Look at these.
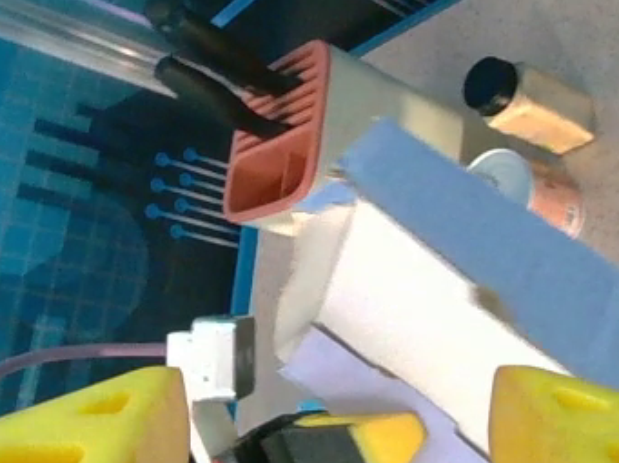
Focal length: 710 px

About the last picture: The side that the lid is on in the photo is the right.
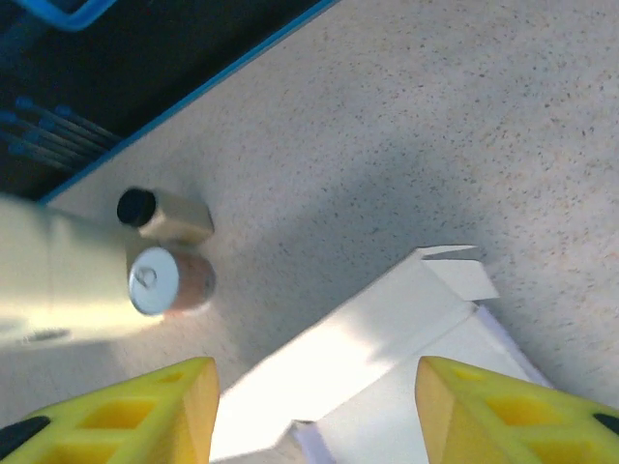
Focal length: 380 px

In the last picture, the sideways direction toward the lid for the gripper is left.
